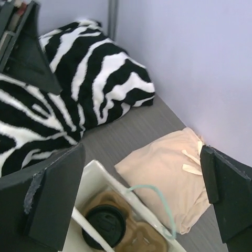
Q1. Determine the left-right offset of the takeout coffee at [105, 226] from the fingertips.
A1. Left: 8.1 cm.

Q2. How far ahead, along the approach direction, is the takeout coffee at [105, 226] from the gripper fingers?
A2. ~2.6 cm.

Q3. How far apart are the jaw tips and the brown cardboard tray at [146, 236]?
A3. ~42.9 cm.

